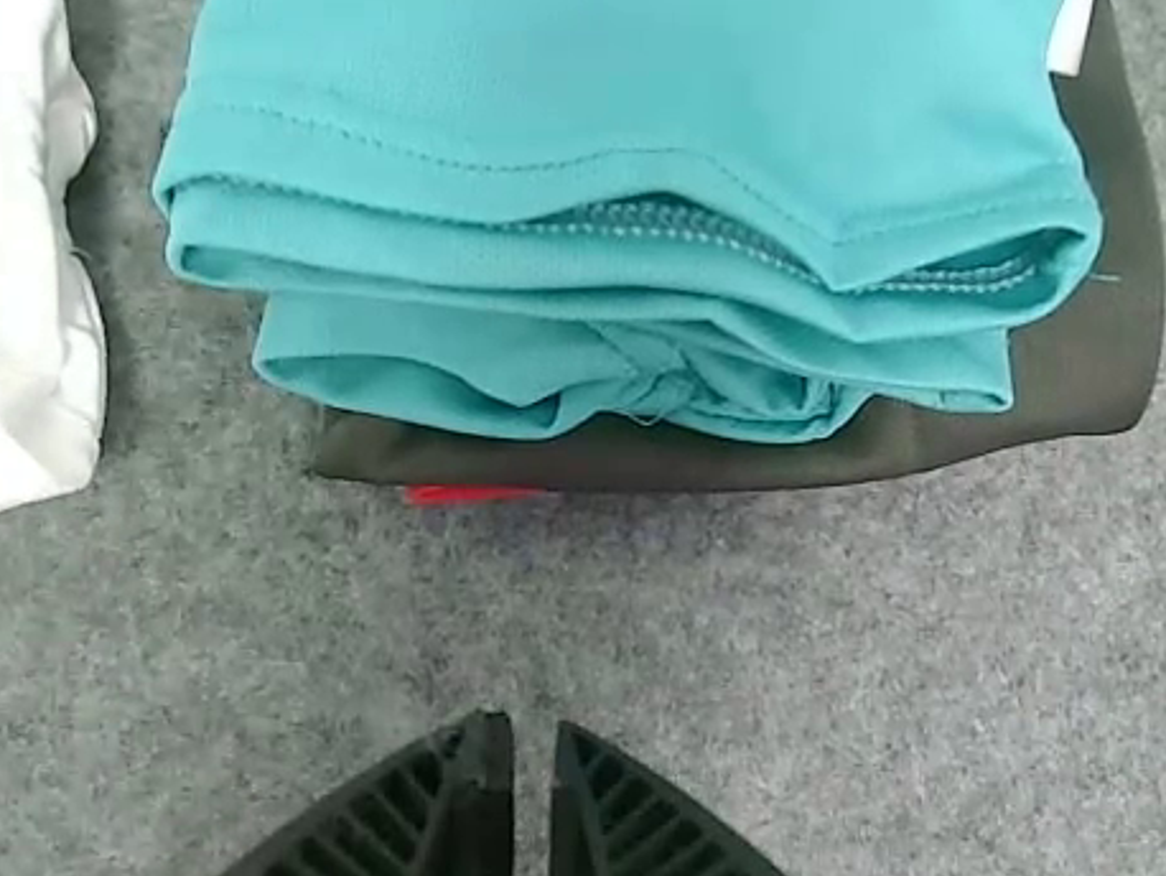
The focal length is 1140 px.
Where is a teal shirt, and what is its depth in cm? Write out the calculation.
Pixel: (619, 100)
Edges: (159, 196), (1090, 196)
Span in pixels = 1090 - 159 = 931 px
True span ≈ 14.3 cm
Distance = focal length · true span / span in pixels = 1140 · 14.3 / 931 = 17.5 cm
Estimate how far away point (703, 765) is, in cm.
23.6
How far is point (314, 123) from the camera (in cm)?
17.5
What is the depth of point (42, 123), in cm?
21.5
